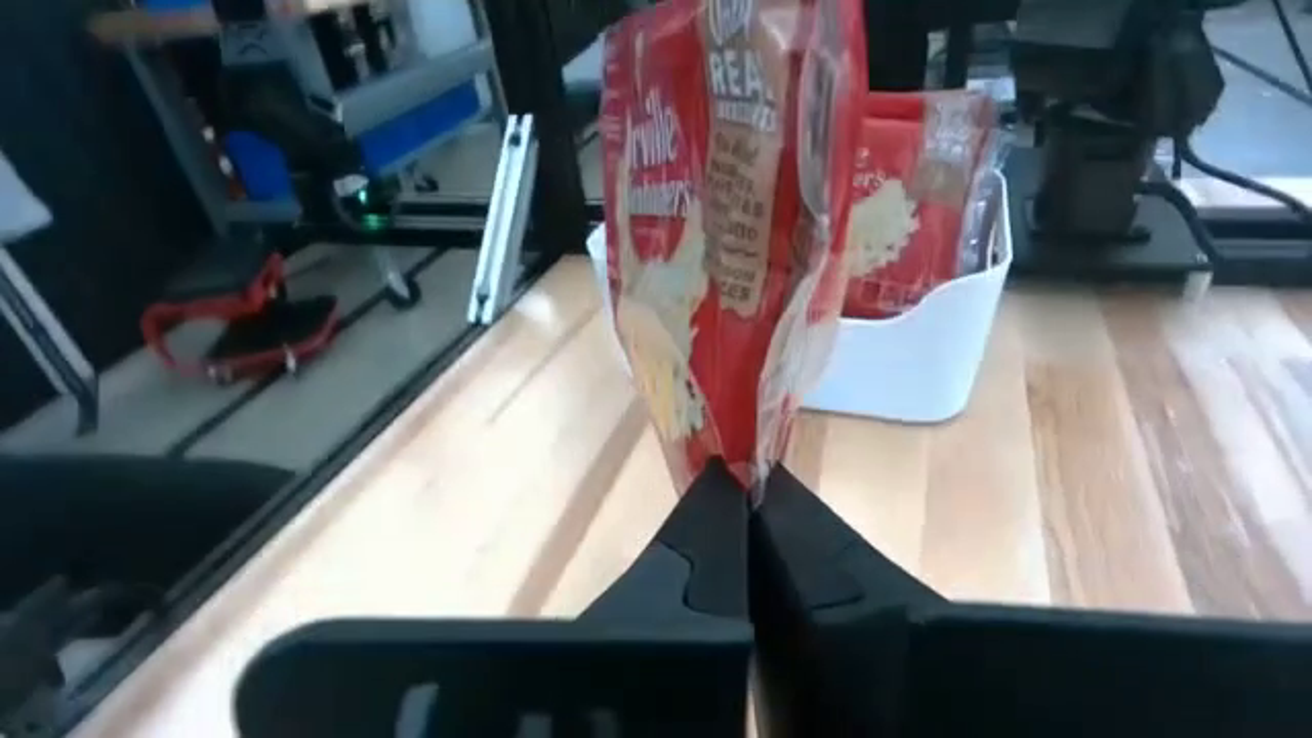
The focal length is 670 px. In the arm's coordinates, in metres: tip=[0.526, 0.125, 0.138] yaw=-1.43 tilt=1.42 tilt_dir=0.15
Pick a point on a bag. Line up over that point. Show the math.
Bag: pixel (730, 226)
Spot straight below the gripper: (729, 485)
Error right in the image ≈ 0.004 m
Error up in the image ≈ 0.007 m
Image right, in the arm's axes = (cos(yaw), sin(yaw)) = (cos(-1.43), sin(-1.43)) = (0.140, -0.990)
Image up, in the arm's axes = (-sin(yaw), cos(yaw)) = (0.990, 0.140)
Move = error right · image right + error up · image up = 0.004 · (0.140, -0.990) + 0.007 · (0.990, 0.140) = (0.007, -0.003) m
New position = tip + move = (0.526, 0.125) + (0.007, -0.003) = (0.533, 0.122) m
Length of the move = √(0.007² + (-0.003)²) = 0.008 m
Lined up already (within 0.02 m)? 0.008 < 0.02, so yes
